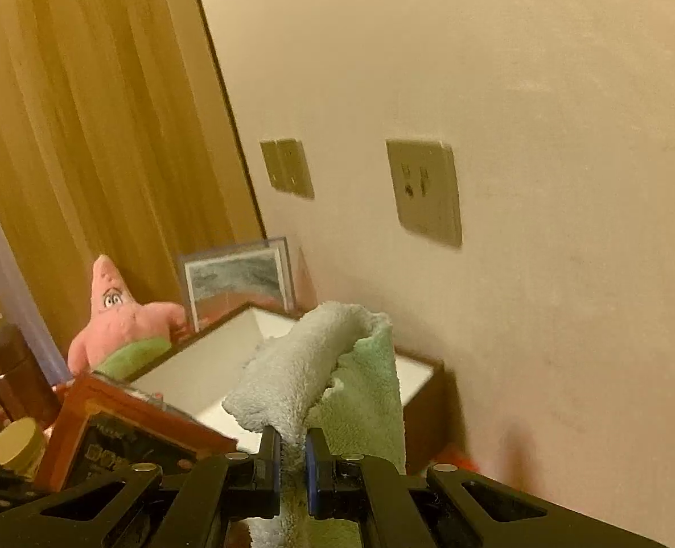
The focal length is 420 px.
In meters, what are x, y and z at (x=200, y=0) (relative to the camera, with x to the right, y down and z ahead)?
(-0.253, -0.567, 0.699)

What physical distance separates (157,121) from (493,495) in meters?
0.83

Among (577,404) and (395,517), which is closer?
(395,517)

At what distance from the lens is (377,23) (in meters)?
0.33

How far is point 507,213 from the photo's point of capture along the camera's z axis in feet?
0.95

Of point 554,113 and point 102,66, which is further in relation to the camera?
point 102,66

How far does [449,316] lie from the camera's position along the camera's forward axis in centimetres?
39.9

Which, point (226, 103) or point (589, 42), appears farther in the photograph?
point (226, 103)

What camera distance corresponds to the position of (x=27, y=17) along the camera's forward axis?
0.54 m

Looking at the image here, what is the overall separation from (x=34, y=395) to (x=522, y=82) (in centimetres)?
82.7

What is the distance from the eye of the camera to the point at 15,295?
4.271 ft

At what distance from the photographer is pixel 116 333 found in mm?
654

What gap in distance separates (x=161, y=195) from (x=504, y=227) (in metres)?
0.68

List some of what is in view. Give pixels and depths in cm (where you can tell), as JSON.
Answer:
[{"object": "packet", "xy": [122, 438]}, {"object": "brown bottle", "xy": [14, 375], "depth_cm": 57.2}, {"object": "pale green fluffy towel", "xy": [327, 375]}, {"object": "pink starfish plush", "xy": [122, 324], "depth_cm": 66.3}]

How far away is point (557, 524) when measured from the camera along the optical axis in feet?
0.19

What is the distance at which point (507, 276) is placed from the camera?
31.0 centimetres

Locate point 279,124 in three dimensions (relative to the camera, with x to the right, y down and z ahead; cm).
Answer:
(-8.2, -22.9, 61.4)

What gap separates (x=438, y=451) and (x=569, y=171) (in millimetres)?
339
